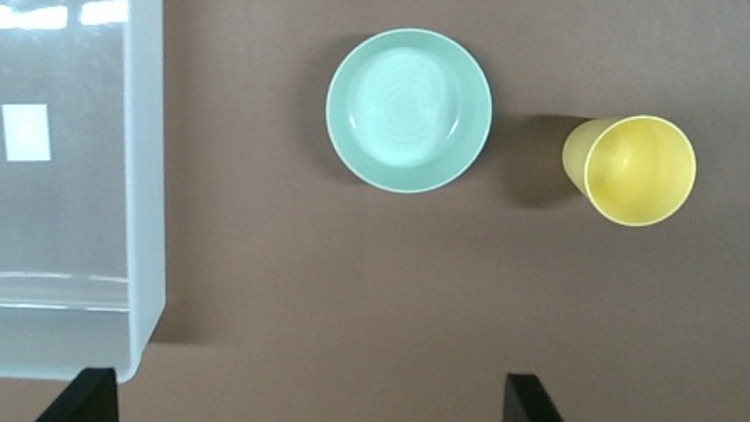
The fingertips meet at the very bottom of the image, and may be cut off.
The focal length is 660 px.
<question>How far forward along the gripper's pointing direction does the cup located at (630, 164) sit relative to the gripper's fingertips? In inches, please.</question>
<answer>13.7 inches.</answer>
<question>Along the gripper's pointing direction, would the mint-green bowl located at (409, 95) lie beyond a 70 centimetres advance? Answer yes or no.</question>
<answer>No.</answer>
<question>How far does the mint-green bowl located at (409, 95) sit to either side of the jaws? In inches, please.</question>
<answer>Right by 2.1 inches.</answer>
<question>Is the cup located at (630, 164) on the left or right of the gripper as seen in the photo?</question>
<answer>Right.</answer>
